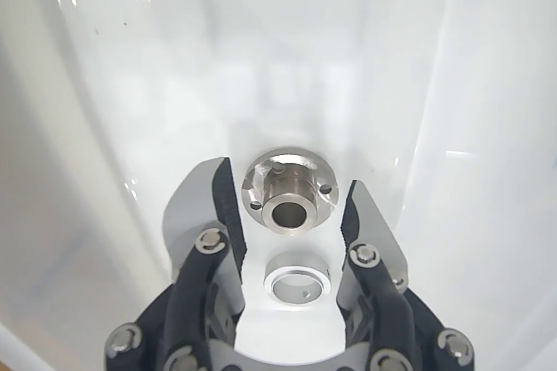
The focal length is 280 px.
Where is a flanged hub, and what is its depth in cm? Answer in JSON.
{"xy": [290, 198], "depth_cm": 13.9}
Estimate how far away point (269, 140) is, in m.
0.150
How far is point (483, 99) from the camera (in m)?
0.131
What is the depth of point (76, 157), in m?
0.158
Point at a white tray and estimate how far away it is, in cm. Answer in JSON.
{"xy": [103, 111], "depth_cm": 14.4}
